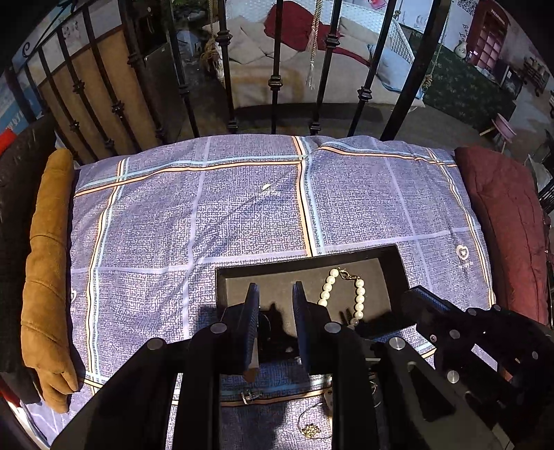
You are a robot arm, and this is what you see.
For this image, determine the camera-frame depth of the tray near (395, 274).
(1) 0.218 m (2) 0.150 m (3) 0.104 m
(1)
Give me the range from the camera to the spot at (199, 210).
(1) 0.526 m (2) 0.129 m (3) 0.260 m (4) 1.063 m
(3)
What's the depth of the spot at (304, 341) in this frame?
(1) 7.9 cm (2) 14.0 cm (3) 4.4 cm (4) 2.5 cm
(1)
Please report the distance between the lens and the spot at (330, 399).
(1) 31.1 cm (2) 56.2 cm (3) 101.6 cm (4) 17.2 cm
(4)
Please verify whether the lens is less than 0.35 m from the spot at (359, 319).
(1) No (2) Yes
(2)
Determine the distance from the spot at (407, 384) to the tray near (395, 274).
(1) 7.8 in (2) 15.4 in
(1)
